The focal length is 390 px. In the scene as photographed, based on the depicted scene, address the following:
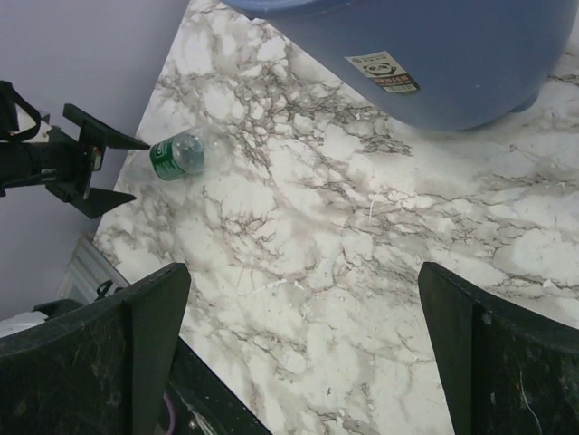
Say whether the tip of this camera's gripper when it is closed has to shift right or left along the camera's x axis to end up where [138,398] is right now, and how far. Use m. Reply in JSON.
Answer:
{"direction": "left", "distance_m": 0.046}

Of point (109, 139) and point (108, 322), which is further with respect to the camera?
point (109, 139)

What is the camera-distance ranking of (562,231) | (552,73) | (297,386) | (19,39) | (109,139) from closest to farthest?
(562,231) → (552,73) → (297,386) → (109,139) → (19,39)

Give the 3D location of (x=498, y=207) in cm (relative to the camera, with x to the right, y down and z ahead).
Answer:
(20.4, -0.9, 36.8)

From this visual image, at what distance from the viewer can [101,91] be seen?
753 millimetres

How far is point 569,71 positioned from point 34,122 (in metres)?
0.65

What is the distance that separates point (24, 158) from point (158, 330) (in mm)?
481

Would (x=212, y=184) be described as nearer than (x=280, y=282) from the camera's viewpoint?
No

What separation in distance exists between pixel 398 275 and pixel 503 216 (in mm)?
123

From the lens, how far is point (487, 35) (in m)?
0.23

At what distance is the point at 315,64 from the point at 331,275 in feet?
0.95

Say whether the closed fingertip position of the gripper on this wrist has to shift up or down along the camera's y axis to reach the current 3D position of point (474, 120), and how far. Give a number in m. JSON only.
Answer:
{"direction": "up", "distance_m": 0.107}

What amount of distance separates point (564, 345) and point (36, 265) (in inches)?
36.36

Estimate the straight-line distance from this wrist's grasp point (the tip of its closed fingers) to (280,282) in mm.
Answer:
370

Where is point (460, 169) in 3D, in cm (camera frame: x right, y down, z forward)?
(17.8, -5.1, 39.7)

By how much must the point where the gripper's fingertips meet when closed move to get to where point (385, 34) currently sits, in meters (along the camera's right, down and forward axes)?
(0.049, -0.121, 0.066)

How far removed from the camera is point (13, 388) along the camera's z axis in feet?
0.22

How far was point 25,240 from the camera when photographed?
0.78m

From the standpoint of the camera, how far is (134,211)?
745mm

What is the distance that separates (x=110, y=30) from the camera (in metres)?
0.72

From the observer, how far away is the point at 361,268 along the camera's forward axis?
0.45m

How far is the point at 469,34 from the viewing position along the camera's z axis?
223mm

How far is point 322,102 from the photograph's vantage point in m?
0.52

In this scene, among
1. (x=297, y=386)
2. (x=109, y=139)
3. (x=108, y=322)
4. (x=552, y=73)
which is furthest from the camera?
(x=109, y=139)

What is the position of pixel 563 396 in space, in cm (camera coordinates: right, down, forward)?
(4.4, 2.9, 6.0)

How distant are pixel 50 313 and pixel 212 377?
0.26 metres

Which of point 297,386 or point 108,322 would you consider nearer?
point 108,322
